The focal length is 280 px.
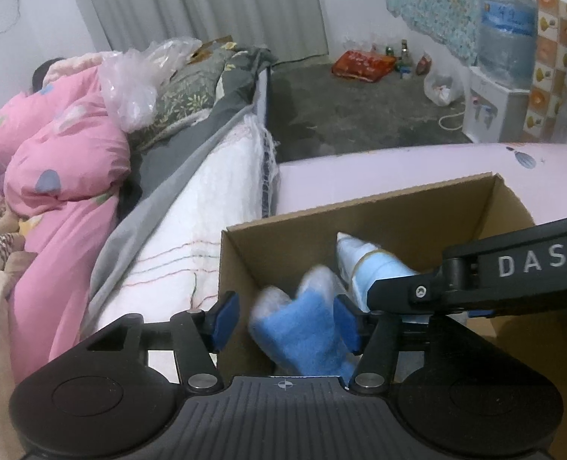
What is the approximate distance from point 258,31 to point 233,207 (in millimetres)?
2543

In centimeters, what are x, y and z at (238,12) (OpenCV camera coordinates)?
(-40.8, -194.9, 194.4)

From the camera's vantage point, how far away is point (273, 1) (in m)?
1.88

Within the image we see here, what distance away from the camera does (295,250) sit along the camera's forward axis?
20.3 centimetres

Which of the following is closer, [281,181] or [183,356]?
[183,356]

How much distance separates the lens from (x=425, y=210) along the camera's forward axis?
0.19 meters

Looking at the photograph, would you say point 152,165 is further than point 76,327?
Yes

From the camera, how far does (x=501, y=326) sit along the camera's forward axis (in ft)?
0.59

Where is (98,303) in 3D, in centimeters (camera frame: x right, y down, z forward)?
(-19.3, 7.6, 24.1)

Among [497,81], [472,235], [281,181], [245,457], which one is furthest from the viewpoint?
[497,81]

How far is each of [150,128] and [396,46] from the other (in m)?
2.11

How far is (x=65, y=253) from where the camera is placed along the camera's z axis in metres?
0.24

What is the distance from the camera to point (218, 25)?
2.03 m

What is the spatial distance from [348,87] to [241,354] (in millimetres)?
1876

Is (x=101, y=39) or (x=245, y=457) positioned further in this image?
(x=101, y=39)

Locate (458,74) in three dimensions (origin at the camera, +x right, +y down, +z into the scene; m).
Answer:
(1.004, -0.903, 1.209)

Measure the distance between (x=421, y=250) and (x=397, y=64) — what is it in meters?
2.08

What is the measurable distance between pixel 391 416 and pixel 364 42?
2562mm

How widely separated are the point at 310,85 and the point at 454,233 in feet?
6.24

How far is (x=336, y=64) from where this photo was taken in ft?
5.81

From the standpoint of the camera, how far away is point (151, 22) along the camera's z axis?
1.91 metres

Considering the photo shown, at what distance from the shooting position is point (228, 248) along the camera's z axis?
189 mm

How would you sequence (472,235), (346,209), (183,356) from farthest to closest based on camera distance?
(472,235) → (346,209) → (183,356)
